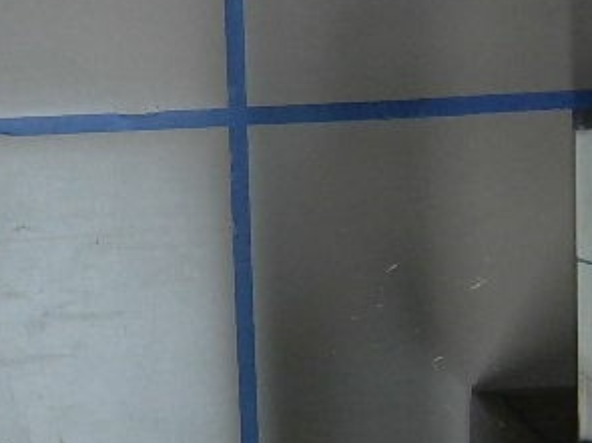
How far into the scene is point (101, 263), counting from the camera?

Approximately 49.6 centimetres.

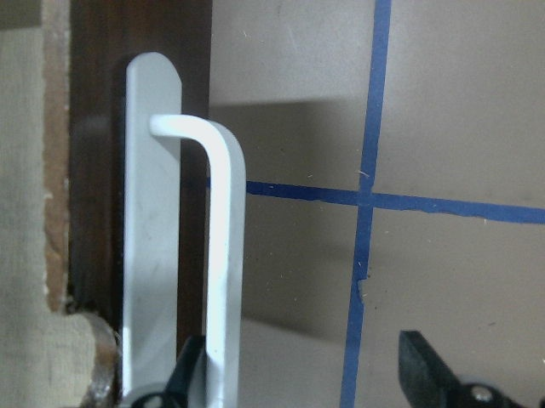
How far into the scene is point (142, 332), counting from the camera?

Approximately 13.5 centimetres.

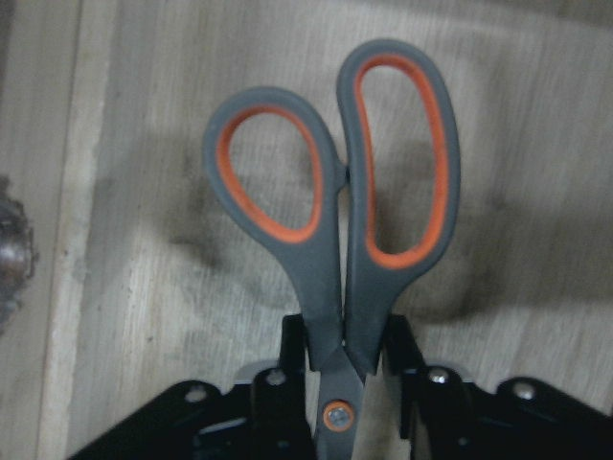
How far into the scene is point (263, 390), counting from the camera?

Approximately 10.1 centimetres.

